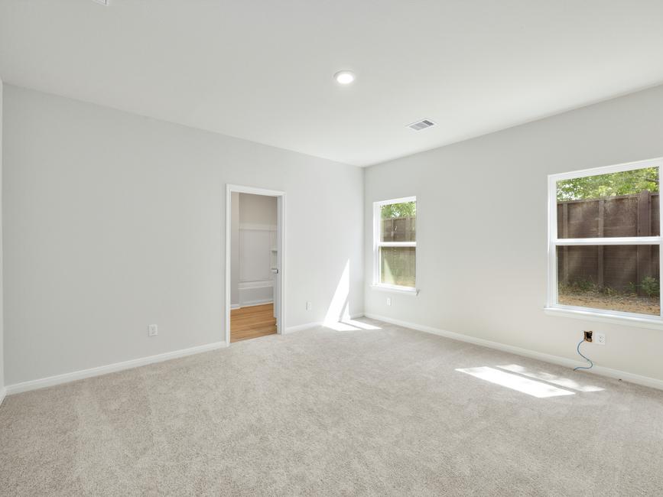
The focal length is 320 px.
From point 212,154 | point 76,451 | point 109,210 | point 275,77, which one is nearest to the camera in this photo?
point 76,451

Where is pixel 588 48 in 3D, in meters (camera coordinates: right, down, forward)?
(1.81, -1.41, 2.26)

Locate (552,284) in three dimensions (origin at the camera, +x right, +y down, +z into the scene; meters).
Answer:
(2.39, 0.39, 3.47)

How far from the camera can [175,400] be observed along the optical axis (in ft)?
8.45

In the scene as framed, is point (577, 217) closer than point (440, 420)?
No

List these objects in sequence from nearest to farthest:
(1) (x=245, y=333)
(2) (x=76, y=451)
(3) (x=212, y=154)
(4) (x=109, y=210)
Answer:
1. (2) (x=76, y=451)
2. (4) (x=109, y=210)
3. (3) (x=212, y=154)
4. (1) (x=245, y=333)

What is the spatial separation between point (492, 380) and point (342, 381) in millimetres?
1404

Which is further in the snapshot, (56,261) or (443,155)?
(443,155)

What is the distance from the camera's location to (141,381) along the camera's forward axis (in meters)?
2.91

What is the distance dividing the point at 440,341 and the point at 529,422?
190 centimetres

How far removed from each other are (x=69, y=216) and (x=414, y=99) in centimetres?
342

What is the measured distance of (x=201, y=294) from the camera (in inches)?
147

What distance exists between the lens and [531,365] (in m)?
3.35

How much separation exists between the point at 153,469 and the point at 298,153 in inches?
156

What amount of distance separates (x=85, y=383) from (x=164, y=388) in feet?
2.53

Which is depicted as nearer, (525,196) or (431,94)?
(431,94)

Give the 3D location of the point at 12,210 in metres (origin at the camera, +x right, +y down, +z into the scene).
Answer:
(-2.71, -0.32, 2.65)

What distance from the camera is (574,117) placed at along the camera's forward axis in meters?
3.26

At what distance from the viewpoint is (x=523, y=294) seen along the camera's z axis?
363cm

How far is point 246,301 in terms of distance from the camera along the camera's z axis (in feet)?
21.8

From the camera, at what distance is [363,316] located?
18.2 feet

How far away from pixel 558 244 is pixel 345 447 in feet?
10.0

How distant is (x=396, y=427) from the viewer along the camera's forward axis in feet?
7.29
